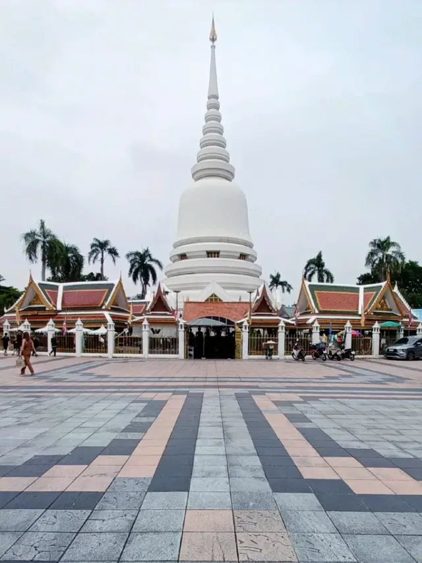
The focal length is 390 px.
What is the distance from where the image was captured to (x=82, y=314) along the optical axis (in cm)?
2466

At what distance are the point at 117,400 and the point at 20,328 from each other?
1792 centimetres

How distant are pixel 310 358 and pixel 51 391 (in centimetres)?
1534

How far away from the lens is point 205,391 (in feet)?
33.4

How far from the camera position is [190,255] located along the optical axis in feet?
109

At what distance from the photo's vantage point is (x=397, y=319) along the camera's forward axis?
2527 centimetres

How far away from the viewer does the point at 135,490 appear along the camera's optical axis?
3.91 metres

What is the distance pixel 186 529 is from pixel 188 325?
59.8 feet

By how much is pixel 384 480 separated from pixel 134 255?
45.6 meters

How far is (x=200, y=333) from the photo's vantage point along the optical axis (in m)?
23.2

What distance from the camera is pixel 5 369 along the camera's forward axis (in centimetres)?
1526

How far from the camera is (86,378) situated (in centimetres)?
1270

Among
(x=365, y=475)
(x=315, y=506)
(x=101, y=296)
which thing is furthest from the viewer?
(x=101, y=296)

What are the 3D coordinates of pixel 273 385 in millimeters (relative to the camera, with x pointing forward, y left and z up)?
(11477, -1823, -3028)

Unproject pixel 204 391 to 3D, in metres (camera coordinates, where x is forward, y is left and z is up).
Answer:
(10.07, 0.18, -2.83)

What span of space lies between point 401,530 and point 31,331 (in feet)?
82.1

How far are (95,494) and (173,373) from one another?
1027 centimetres

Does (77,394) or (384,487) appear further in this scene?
(77,394)

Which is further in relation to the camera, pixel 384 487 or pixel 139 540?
pixel 384 487

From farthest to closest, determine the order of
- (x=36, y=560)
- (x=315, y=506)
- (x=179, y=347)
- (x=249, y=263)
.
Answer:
(x=249, y=263), (x=179, y=347), (x=315, y=506), (x=36, y=560)

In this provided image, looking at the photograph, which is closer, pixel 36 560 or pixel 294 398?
pixel 36 560

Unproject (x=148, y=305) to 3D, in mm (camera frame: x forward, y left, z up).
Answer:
(25359, 4027, -1534)

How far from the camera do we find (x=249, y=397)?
368 inches
